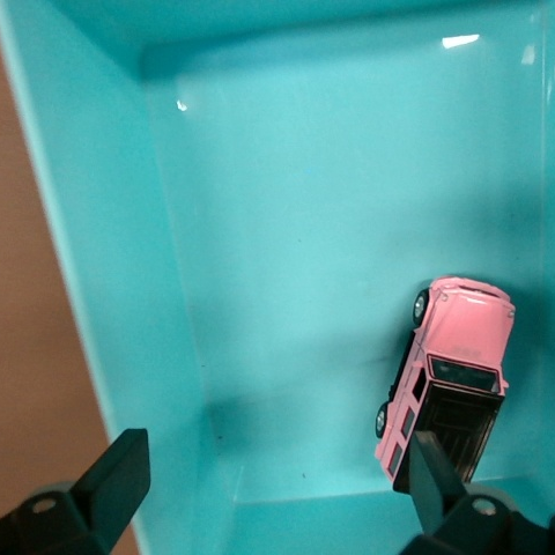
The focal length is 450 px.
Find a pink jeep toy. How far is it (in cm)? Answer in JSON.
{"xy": [448, 390], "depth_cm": 24.1}
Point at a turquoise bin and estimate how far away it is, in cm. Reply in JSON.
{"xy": [263, 170], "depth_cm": 25.9}
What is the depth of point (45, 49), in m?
0.16
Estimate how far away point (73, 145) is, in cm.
17.6
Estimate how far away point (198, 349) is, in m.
0.29
